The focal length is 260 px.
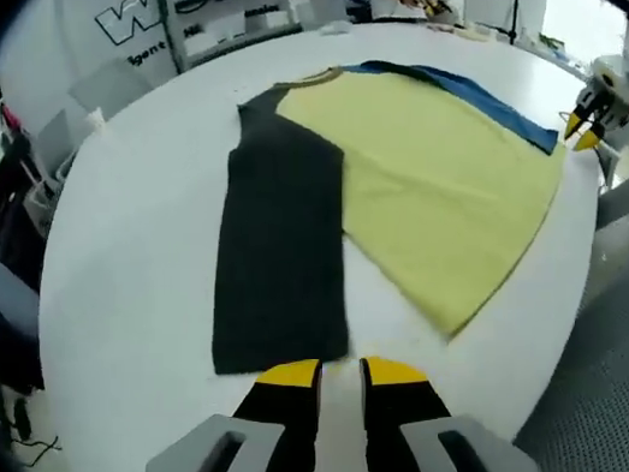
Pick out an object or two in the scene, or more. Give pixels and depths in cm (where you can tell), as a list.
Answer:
- round white table (124,269)
- dark grey sleeve (279,244): 19.4 cm
- blue sleeve (493,106): 29.5 cm

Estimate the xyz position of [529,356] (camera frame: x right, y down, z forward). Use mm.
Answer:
(143, 82, 112)

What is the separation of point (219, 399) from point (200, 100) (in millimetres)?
535

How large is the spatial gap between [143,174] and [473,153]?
16.93 inches

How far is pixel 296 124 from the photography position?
0.281 m

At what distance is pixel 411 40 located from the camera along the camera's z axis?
657 millimetres

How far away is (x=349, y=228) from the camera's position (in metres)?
0.193

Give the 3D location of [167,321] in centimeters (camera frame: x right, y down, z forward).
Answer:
(-11.7, 6.4, 16.8)

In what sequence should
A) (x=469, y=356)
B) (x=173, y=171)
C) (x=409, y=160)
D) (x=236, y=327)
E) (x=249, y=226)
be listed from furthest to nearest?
(x=173, y=171)
(x=409, y=160)
(x=249, y=226)
(x=236, y=327)
(x=469, y=356)

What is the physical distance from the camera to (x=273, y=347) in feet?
0.487

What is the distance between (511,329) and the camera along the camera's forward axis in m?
0.127

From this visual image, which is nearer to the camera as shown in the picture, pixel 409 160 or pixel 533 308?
pixel 533 308

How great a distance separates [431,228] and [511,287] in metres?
0.079

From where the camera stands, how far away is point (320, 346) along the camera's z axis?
14.5cm

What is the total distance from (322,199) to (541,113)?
1.587 ft

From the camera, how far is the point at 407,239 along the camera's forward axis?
180 millimetres

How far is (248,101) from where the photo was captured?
0.372 metres

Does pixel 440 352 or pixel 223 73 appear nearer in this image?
pixel 440 352
